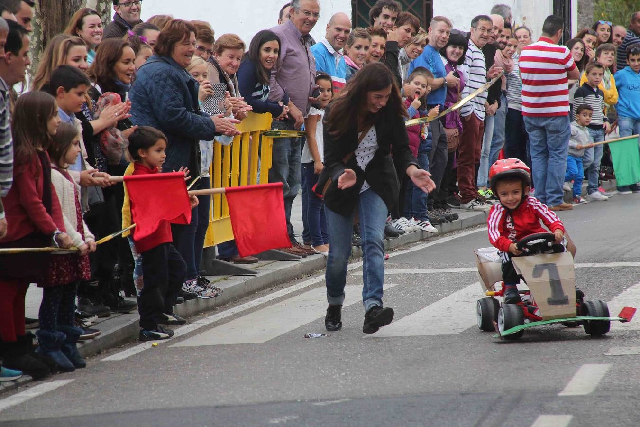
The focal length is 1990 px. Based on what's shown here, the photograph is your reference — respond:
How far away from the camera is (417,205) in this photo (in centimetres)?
2433

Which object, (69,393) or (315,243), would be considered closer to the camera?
(69,393)

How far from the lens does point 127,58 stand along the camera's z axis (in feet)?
49.5

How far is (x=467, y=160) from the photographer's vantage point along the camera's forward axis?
91.1ft

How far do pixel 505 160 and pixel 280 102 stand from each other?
21.3 feet

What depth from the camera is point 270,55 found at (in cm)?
1922

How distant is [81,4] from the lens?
21531mm

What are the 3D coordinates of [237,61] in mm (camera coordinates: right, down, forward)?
(-753, -1384, 18094)

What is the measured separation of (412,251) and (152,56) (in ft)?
24.4

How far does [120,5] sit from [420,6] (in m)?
24.6

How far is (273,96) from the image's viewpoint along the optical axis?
1978 centimetres

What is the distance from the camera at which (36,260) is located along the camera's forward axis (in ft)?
38.9

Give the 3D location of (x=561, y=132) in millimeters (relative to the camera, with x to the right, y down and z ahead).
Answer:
(3341, -1127, 27531)

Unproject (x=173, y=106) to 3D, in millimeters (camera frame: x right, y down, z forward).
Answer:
(-1117, -814, 15125)

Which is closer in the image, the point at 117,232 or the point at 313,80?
the point at 117,232

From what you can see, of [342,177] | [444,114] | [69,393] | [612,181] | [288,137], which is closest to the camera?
[69,393]

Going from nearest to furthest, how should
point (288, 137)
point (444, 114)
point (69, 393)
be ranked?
point (69, 393) → point (288, 137) → point (444, 114)

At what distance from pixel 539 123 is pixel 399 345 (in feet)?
50.2

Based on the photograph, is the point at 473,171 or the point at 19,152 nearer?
the point at 19,152

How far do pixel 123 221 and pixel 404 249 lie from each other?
892 centimetres

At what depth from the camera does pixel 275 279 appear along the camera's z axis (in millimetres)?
18734

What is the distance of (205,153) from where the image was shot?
17234 millimetres

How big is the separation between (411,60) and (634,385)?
15.9m
